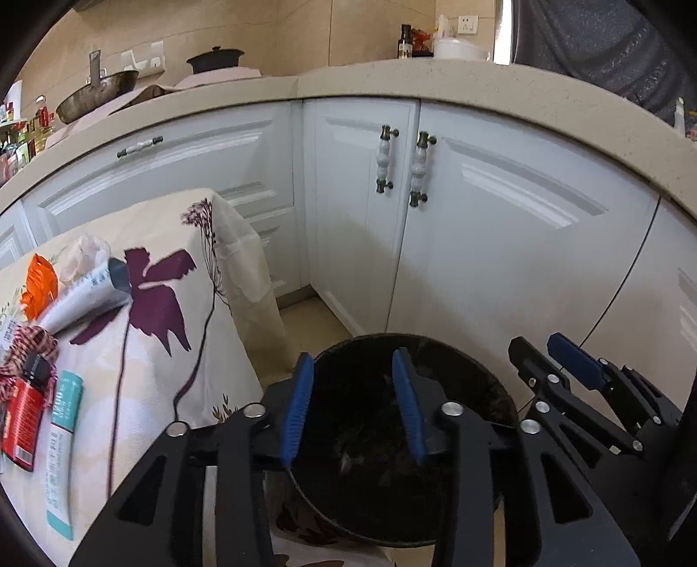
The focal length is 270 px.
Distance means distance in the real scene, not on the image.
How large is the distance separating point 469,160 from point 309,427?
403 mm

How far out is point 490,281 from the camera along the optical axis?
1.111ft

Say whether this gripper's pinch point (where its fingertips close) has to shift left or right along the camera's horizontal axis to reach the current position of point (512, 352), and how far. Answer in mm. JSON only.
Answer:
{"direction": "right", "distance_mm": 100}

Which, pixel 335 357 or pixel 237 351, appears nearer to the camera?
pixel 237 351

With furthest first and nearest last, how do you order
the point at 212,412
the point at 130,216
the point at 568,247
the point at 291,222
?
the point at 291,222 > the point at 130,216 > the point at 568,247 > the point at 212,412

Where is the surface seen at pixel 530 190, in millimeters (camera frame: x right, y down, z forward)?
(206, -117, 242)

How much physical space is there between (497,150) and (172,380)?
14.84 inches

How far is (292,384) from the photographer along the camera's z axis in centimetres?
9.6

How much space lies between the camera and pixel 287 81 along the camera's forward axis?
490 mm

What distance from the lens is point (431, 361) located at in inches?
13.89

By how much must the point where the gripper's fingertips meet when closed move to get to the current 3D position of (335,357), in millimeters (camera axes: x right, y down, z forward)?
(-21, 46, 194)

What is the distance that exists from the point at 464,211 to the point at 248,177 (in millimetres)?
544

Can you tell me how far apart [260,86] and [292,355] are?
26.50 inches

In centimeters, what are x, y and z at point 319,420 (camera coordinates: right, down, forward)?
(-4.4, 17.3, 33.1)

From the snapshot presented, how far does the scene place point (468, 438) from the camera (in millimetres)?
63

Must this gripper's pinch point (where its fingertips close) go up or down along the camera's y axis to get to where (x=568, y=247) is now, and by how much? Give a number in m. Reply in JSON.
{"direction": "up", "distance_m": 0.085}

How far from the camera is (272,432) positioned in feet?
0.24

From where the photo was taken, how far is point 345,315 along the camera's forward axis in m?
0.80

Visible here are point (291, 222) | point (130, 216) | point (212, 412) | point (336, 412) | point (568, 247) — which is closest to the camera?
point (212, 412)

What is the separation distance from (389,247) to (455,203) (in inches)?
7.18

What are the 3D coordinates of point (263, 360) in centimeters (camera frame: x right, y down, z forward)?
(-19.8, 15.1, 56.0)

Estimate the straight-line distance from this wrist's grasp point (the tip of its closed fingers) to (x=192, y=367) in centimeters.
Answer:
10.7

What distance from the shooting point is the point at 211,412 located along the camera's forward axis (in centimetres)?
16.0

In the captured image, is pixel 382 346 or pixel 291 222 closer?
pixel 382 346

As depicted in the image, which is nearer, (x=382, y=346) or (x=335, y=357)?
(x=335, y=357)

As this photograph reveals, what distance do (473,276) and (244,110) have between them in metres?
0.62

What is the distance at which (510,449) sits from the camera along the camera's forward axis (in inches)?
2.38
